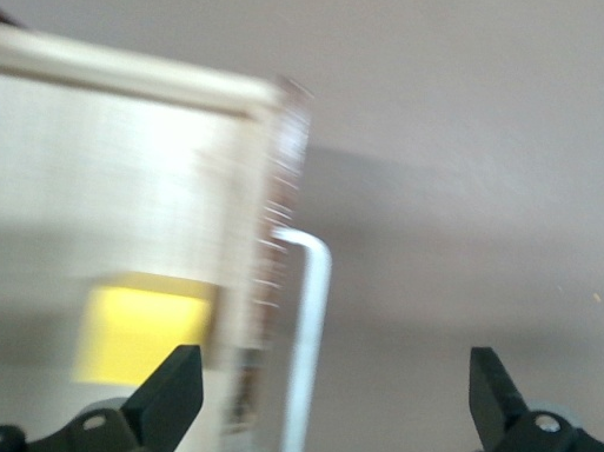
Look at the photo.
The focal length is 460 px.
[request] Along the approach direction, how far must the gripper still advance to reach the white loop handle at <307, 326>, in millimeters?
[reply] 247
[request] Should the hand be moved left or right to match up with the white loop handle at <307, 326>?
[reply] left
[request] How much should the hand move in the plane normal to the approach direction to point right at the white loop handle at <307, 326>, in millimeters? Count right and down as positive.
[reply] [-43, 75]
